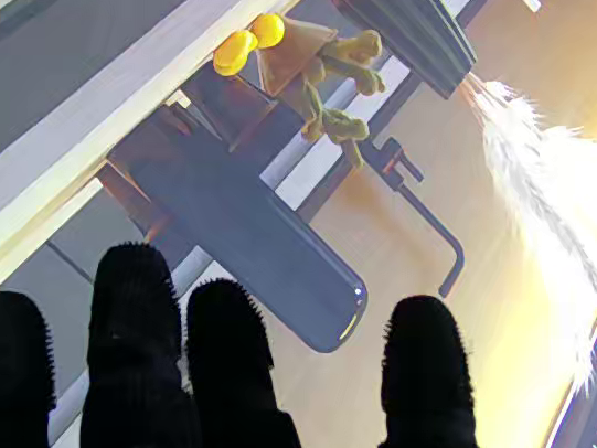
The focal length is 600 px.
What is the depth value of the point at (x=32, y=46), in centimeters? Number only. 48.7
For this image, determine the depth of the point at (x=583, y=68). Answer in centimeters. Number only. 81.8
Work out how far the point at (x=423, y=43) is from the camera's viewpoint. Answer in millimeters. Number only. 687
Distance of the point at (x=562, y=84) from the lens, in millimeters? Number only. 787
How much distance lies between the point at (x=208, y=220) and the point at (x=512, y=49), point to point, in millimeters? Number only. 464
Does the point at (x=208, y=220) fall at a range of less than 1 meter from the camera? yes
